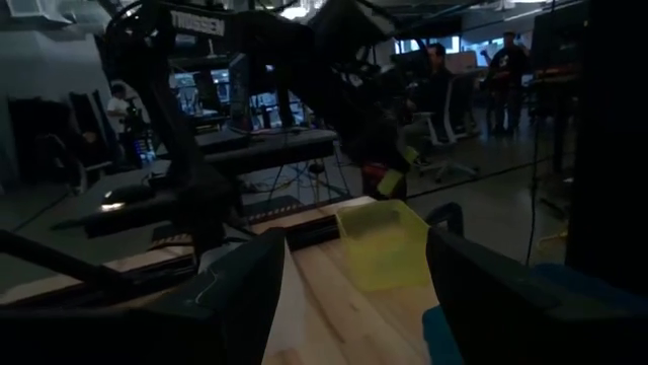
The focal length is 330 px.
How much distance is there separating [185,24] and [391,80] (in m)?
0.29

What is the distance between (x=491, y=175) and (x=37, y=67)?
571.6 cm

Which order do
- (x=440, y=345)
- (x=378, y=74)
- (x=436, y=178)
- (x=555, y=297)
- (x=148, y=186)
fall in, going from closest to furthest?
(x=555, y=297), (x=440, y=345), (x=378, y=74), (x=148, y=186), (x=436, y=178)

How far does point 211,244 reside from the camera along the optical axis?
1.804ft

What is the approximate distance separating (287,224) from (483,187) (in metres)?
2.90

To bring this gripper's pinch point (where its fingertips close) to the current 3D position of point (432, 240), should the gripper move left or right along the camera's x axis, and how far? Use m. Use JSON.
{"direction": "right", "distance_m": 0.023}

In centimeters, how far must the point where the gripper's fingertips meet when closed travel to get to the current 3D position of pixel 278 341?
31.8

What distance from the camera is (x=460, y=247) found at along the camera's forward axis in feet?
0.29

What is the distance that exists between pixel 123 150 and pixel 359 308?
157.84 inches

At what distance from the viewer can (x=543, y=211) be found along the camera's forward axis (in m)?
2.50

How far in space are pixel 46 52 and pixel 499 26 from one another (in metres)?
6.02

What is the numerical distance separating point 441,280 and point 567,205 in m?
2.99

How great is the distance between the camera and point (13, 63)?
4147 millimetres

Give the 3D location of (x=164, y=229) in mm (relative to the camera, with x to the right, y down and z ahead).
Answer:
(-401, 113, 809)

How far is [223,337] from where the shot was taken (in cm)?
6.0

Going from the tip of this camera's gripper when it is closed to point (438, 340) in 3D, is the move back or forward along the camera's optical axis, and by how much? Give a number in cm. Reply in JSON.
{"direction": "forward", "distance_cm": 19.5}

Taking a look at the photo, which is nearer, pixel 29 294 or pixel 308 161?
pixel 29 294

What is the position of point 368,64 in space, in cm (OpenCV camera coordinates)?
(5.1, -14.7, 40.4)

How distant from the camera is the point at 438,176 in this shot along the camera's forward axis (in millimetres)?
3515

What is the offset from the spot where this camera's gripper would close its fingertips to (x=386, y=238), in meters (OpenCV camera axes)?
(0.098, 0.082, 0.491)

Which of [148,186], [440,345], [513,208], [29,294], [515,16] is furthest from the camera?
[515,16]

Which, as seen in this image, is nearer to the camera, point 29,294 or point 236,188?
point 29,294

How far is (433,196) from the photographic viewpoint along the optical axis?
303.9 centimetres

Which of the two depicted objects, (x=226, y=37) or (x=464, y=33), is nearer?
(x=226, y=37)

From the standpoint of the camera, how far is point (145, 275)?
546 millimetres

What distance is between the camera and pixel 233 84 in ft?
3.47

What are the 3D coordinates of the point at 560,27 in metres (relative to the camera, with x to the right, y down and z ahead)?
(1.711, -1.140, 2.384)
